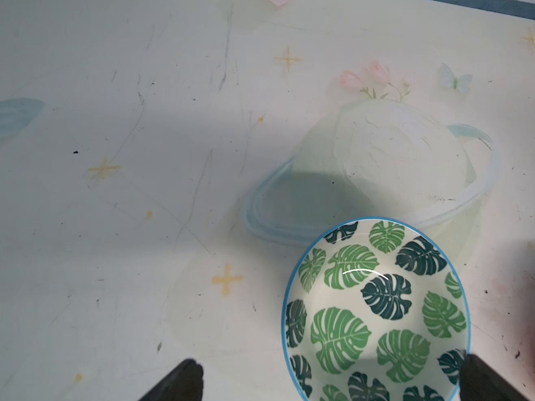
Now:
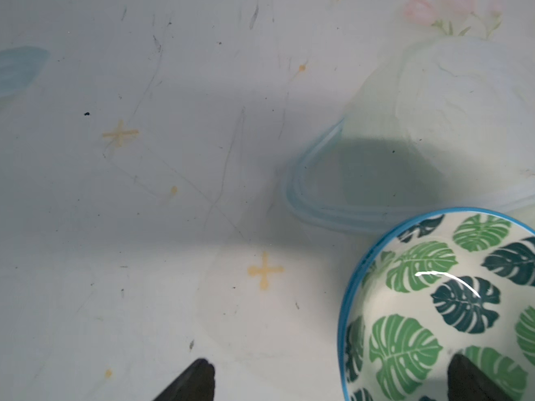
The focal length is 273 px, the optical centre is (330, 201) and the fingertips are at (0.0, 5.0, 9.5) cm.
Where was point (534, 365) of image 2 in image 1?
[434, 335]
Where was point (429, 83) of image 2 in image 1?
[359, 132]
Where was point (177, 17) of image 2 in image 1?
[158, 79]
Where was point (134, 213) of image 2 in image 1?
[113, 234]
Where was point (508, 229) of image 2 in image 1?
[403, 231]
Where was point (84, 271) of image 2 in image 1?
[62, 285]
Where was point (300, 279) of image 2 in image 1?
[257, 286]
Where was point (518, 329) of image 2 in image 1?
[423, 310]
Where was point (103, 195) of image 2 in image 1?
[85, 219]
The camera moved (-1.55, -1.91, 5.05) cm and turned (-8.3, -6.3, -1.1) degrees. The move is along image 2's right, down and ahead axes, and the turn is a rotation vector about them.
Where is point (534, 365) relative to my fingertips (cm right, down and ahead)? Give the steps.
Match in image 1: (434, 335)
Lens distortion: small
Without the rotation = (434, 335) rotated by (8.3, 6.3, 1.1) degrees = (460, 296)
Disparity in x = 460 - 534 = -74 px
Pixels from centre = 460 - 330 = 130 px
Depth = (focal length × move right - pixels from centre × move ahead) / disparity = (273 × (-1.55) - 130 × 5.05) / (-74) = (-423.15 - 656.5) / (-74) = -1079.65 / (-74) = 14.6 cm
Right of the camera ≈ 11.0 cm
Down from the camera ≈ 8.2 cm
From the fingertips = (right, down, depth) - fingertips = (11.0, 8.2, 14.6) - (0.0, 5.0, 9.5) = (11.0, 3.2, 5.1) cm
Between the fingers? no
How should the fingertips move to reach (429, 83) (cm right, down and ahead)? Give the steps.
Match in image 1: (359, 132)
Lens distortion: small
Without the rotation = (359, 132) rotated by (8.3, 6.3, 1.1) degrees = (394, 87)
Disparity in x = 394 - 429 = -35 px
Pixels from centre = 394 - 330 = 64 px
Depth = (focal length × move right - pixels from centre × move ahead) / disparity = (273 × (-1.55) - 64 × 5.05) / (-35) = (-423.15 - 323.2) / (-35) = -746.35 / (-35) = 21.3 cm
Right of the camera ≈ 7.8 cm
Down from the camera ≈ -8.6 cm
From the fingertips = (right, down, depth) - fingertips = (7.8, -8.6, 21.3) - (0.0, 5.0, 9.5) = (7.8, -13.6, 11.8) cm
Between the fingers? no
